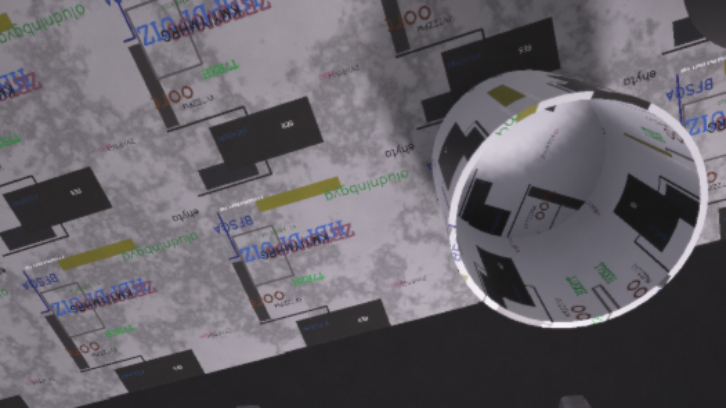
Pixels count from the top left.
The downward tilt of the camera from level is 69°.
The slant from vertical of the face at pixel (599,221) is 1°.
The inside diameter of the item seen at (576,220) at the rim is 11.2 cm.
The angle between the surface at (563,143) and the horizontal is 0°.
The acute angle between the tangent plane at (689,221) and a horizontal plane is 89°.
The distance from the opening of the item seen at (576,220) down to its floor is 9.9 cm.
